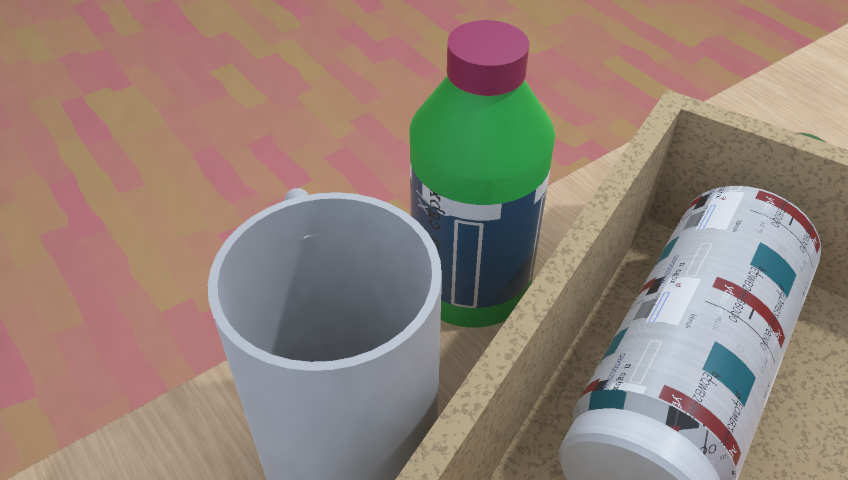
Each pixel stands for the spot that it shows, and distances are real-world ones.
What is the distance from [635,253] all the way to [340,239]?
0.572ft

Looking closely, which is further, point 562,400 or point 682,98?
point 682,98

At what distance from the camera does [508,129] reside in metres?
0.289

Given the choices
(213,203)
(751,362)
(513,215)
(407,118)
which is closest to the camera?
(751,362)

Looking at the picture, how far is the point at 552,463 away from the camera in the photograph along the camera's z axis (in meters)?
0.312

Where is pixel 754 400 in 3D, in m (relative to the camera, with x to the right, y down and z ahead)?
(0.119, 0.058, 0.277)

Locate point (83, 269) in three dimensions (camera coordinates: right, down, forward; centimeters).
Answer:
(-52.4, 4.5, 118.8)

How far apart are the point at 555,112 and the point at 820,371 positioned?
1.155 metres

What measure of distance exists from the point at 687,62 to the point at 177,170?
3.338 feet

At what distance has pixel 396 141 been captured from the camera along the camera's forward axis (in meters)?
1.397

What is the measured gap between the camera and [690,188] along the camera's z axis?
1.243ft

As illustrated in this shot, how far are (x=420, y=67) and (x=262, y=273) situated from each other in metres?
1.328

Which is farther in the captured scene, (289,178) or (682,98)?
(289,178)

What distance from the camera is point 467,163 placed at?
0.958 ft

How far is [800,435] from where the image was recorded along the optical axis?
1.052 feet

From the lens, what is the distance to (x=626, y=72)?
1.543 meters

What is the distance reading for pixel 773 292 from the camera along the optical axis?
300mm

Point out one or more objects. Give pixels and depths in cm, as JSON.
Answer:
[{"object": "mug", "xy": [331, 310], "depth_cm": 31.2}]
